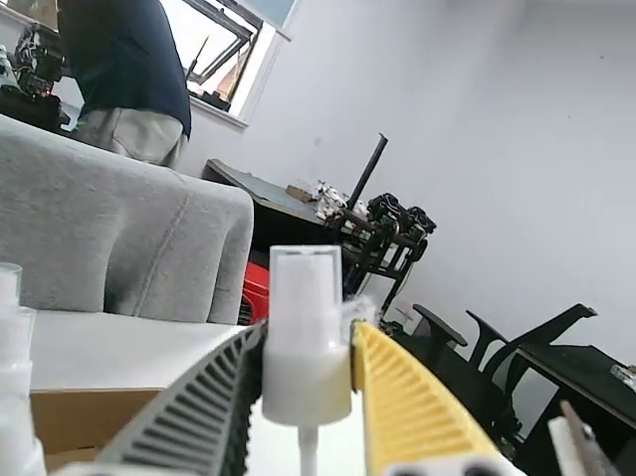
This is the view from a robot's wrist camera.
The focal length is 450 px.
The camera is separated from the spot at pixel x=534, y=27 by 2.18 m.
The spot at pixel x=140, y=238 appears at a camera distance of 0.49 m.
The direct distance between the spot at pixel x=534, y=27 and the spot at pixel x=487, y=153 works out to 0.65 m.
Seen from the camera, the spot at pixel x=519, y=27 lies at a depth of 2.24 m.
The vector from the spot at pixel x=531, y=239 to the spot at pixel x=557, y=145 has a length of 0.43 m.
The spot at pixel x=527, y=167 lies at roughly 2.05 m from the camera.
